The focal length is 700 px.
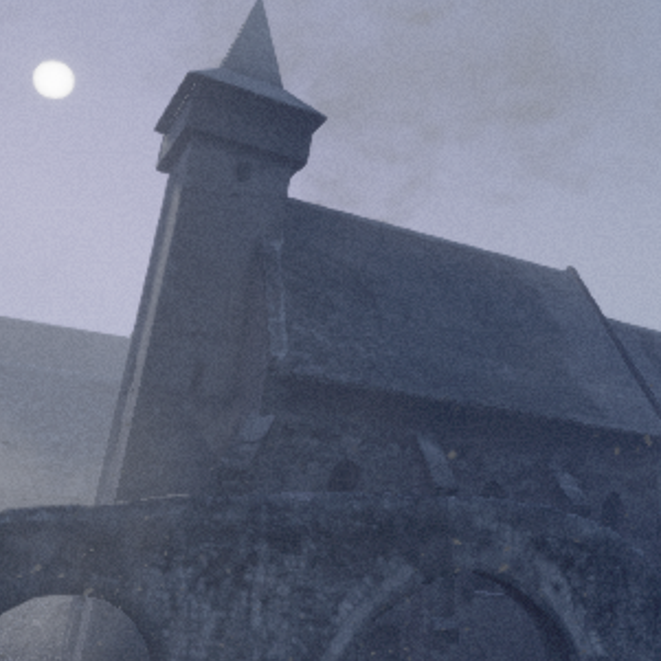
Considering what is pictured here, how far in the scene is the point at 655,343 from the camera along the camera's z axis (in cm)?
2740

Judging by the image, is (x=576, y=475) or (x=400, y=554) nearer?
(x=400, y=554)

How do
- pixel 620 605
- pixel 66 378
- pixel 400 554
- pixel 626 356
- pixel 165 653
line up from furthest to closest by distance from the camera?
1. pixel 66 378
2. pixel 626 356
3. pixel 620 605
4. pixel 400 554
5. pixel 165 653

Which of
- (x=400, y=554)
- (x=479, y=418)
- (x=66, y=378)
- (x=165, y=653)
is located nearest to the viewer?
(x=165, y=653)

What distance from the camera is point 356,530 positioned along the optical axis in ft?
43.7

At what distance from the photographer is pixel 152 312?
19276 millimetres

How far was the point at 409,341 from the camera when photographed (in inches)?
789

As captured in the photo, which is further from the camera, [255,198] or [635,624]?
[255,198]

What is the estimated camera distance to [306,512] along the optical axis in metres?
13.2

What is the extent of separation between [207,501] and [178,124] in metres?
12.3

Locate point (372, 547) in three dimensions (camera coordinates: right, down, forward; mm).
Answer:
(818, 3741, 13388)

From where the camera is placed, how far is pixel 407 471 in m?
18.5

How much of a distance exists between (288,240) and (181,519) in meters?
10.5

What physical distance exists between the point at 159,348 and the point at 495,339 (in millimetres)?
10008

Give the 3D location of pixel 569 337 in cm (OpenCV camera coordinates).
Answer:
(824, 12, 2382)

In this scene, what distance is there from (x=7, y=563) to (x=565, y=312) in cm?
1916

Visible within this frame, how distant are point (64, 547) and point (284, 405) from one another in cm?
653

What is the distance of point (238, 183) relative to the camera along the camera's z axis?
66.5 feet

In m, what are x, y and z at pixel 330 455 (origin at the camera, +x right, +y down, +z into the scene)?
(0.09, 2.85, 17.70)

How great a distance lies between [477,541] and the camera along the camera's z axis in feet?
46.1

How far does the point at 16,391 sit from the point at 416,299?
27.4 m

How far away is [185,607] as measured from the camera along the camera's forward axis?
12226 mm
